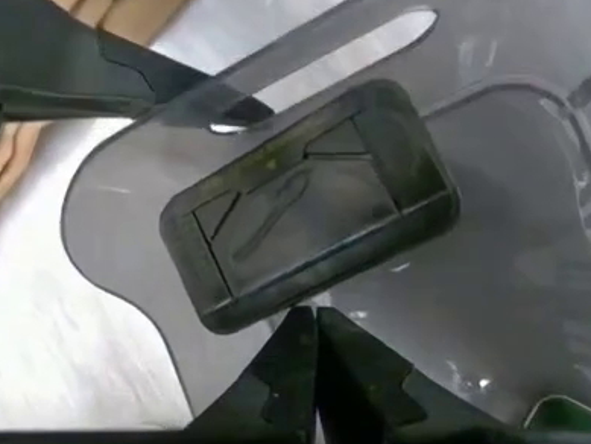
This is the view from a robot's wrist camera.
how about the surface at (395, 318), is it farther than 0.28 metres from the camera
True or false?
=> False.
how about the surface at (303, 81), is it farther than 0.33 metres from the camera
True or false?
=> False.
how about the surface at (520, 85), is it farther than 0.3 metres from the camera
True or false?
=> False.
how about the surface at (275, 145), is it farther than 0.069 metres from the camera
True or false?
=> True.
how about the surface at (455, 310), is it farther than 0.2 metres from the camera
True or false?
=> False.
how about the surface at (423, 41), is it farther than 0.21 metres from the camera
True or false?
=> False.
